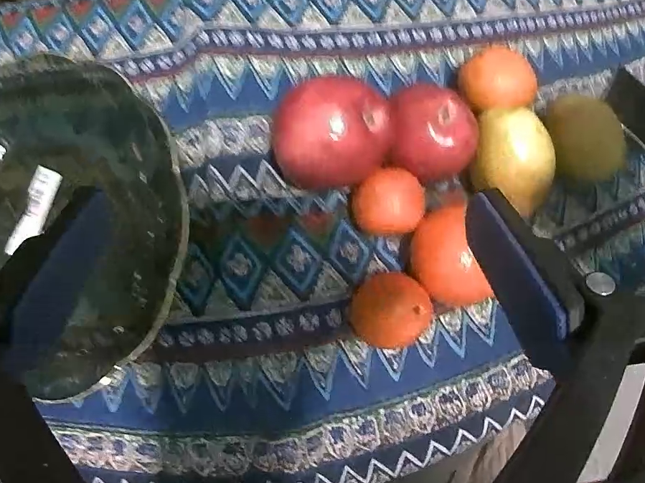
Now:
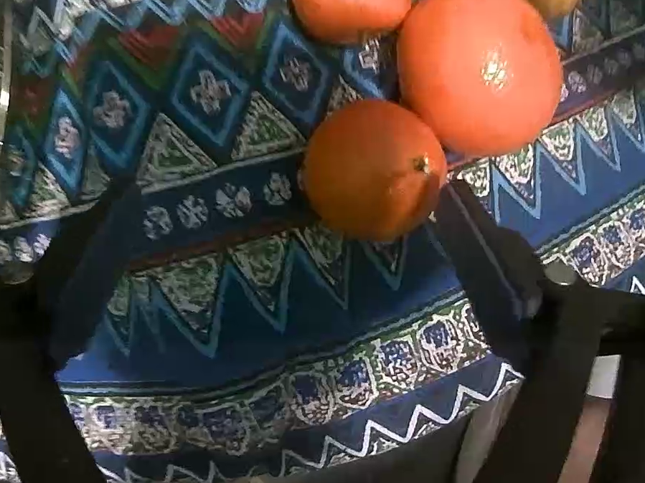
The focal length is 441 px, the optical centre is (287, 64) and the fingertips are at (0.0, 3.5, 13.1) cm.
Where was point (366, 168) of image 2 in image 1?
[386, 310]
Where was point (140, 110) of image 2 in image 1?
[257, 266]
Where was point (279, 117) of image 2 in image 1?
[338, 276]
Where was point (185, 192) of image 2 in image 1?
[281, 315]
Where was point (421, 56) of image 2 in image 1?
[425, 250]
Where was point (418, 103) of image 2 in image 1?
[420, 275]
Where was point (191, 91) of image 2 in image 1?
[287, 257]
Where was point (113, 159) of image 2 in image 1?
[238, 293]
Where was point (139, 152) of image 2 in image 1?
[254, 290]
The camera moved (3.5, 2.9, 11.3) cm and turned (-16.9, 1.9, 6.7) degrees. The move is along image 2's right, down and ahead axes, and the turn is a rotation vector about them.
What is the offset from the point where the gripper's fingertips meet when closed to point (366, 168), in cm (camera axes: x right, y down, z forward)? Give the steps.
Same point in image 1: (386, 310)
Lens distortion: too large to triangulate
Estimated depth ≈ 12.3 cm
Right of the camera = (x - centre x) * depth / focal length = (366 - 287) * 12.3 / 441 = 2.2 cm
Down from the camera = (y - centre y) * depth / focal length = (168 - 64) * 12.3 / 441 = 2.9 cm
Offset = (right, down, depth) - fingertips = (2.2, 2.9, 12.3) - (0.0, 3.5, 13.1) = (2.2, -0.6, -0.8) cm
Would closing now pinch that exact spot? maybe
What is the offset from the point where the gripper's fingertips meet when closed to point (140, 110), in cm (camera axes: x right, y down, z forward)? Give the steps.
Same point in image 1: (257, 266)
Lens distortion: noticeable, but triangulation still works here
With the camera's turn undone = (257, 266) rotated by (16.9, -1.9, -6.7) degrees = (260, 127)
Disparity in x = 260 - 140 = 120 px
Pixels from centre = 260 - 287 = -27 px
Depth = (focal length * move right - pixels from centre * move ahead) / disparity = (441 * 3.5 - (-27) * 11.3) / 120 = (1543.5 - (-305.1)) / 120 = 1848.6 / 120 = 15.4 cm
Right of the camera ≈ -5.3 cm
Down from the camera ≈ 1.7 cm
Offset = (right, down, depth) - fingertips = (-5.3, 1.7, 15.4) - (0.0, 3.5, 13.1) = (-5.3, -1.8, 2.3) cm
Would closing now pinch that exact spot? no
